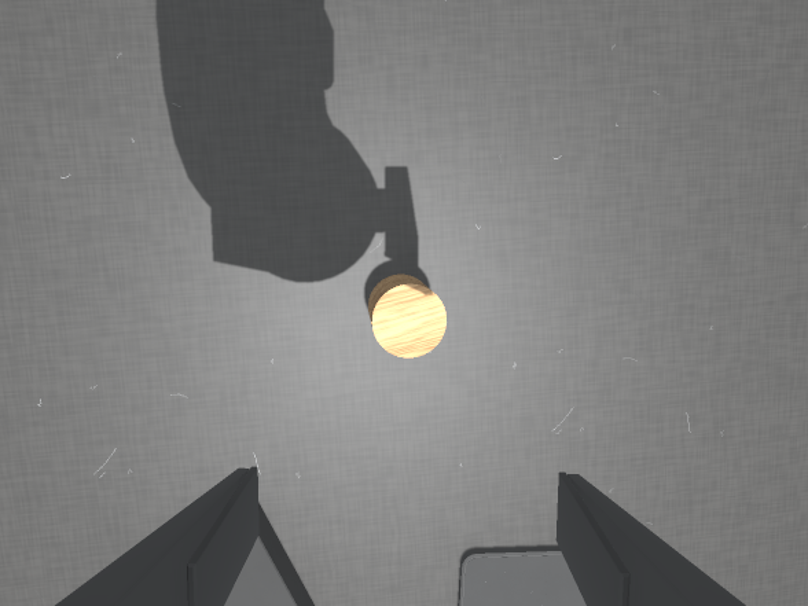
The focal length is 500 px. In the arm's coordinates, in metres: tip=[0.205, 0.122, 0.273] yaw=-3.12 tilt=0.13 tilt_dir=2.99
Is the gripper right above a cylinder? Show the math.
Cylinder: pixel (406, 316)
Spot straight below the gripper: (368, 322)
Error right in the picture ≈ 0.020 m
Error up in the picture ≈ 0.014 m
Picture right, in the arm's axes = (cos(yaw), sin(yaw)) = (cos(-3.12), sin(-3.12)) = (-1.000, -0.022)
Picture up, in the arm's axes = (-sin(yaw), cos(yaw)) = (0.022, -1.000)
Move = error right × picture right + error up × picture up = 0.020 × (-1.000, -0.022) + 0.014 × (0.022, -1.000) = (-0.020, -0.014) m
Goal = tip + move = (0.205, 0.122) + (-0.020, -0.014) = (0.185, 0.108) m
Distance to move = √((-0.020)² + (-0.014)²) = 0.024 m
Lined up (within 0.02 m)? 0.024 ≥ 0.02, so no
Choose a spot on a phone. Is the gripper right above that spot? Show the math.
Phone: pixel (517, 577)
Spot straight below the gripper: (368, 322)
Error right in the picture ≈ 0.108 m
Error up in the picture ≈ -0.187 m
Picture right, in the arm's axes = (cos(yaw), sin(yaw)) = (cos(-3.12), sin(-3.12)) = (-1.000, -0.022)
Picture up, in the arm's axes = (-sin(yaw), cos(yaw)) = (0.022, -1.000)
Move = error right × picture right + error up × picture up = 0.108 × (-1.000, -0.022) + (-0.187) × (0.022, -1.000) = (-0.112, 0.185) m
Goal = tip + move = (0.205, 0.122) + (-0.112, 0.185) = (0.093, 0.307) m
Distance to move = √((-0.112)² + 0.185²) = 0.216 m
Lined up (within 0.02 m)? 0.216 ≥ 0.02, so no
